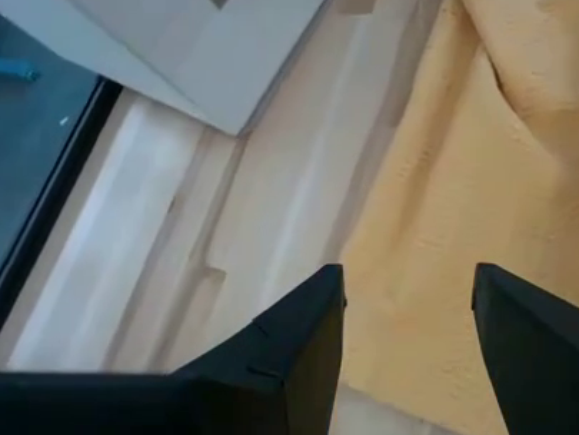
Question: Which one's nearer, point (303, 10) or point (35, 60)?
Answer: Point (303, 10) is nearer the lens.

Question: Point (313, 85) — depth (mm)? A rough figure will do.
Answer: Point (313, 85) sits about 391 mm away.

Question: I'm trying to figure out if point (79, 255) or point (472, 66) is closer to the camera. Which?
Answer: Looks like point (472, 66).

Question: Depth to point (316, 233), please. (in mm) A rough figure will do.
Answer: The camera is 341 mm from point (316, 233).

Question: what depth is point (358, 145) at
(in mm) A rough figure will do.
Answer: Approximately 349 mm.

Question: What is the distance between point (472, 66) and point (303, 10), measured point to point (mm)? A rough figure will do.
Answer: That's roughly 166 mm.

